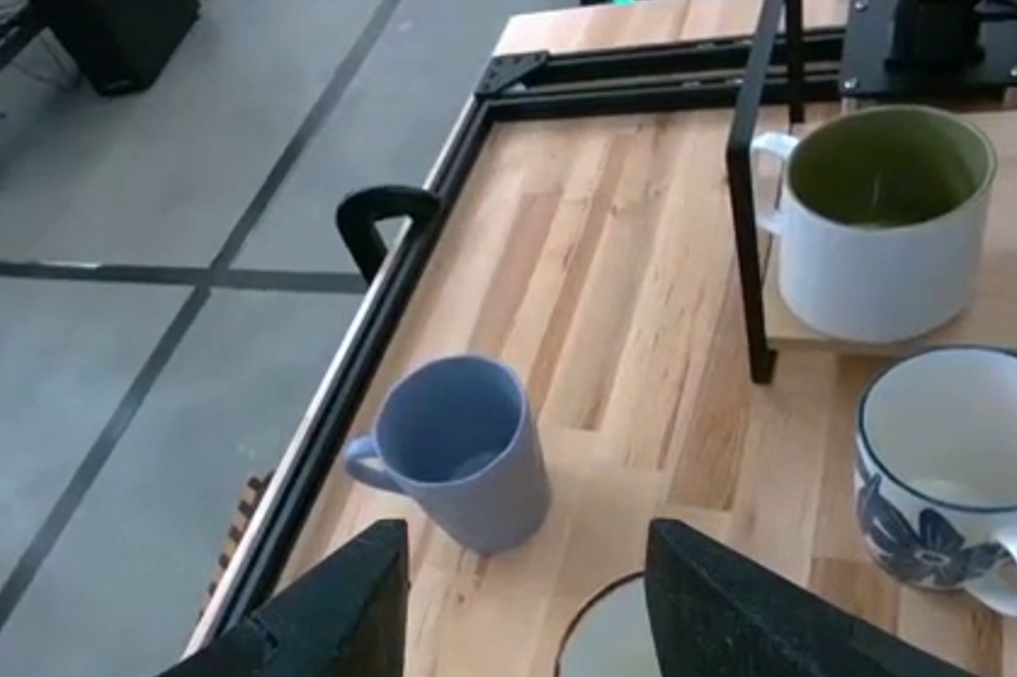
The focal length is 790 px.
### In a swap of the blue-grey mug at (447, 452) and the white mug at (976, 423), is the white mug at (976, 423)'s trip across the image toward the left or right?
left

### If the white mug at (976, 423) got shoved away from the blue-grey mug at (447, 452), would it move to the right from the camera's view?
yes

